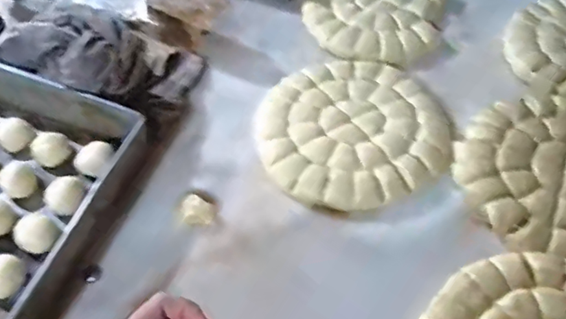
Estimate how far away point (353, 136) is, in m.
0.72
